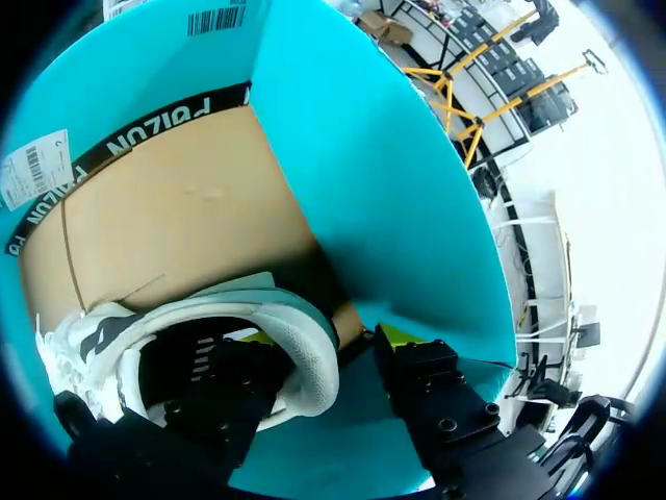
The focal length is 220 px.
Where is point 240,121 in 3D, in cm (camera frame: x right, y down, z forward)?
(-9.5, -12.7, 18.7)

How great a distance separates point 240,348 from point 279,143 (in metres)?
0.162

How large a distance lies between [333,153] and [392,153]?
0.146ft

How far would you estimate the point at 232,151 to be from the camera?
0.181m

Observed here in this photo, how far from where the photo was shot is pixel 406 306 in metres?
0.130

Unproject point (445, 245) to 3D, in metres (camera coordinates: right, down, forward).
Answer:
(0.049, 0.000, 0.088)

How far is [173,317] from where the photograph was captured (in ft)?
0.251

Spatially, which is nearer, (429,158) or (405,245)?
(429,158)

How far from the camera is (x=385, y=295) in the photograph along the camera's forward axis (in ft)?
0.474

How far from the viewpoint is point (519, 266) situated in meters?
1.982

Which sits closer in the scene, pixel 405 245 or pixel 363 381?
pixel 405 245

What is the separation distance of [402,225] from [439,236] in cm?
2.2

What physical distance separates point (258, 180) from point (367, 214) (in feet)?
0.384

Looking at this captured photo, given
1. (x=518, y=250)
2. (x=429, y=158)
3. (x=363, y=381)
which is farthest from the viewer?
(x=518, y=250)

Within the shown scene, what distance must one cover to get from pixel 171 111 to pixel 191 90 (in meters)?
0.030

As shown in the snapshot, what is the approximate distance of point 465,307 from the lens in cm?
9.0

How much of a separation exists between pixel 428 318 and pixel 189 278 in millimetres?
176

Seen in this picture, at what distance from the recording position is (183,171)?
0.160 m

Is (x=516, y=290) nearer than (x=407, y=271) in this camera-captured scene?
No

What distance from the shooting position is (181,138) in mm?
160

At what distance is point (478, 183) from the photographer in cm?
139.2

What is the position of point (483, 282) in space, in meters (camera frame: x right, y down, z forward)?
(0.064, 0.016, 0.077)

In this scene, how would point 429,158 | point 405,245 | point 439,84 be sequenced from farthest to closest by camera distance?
point 439,84 > point 405,245 > point 429,158
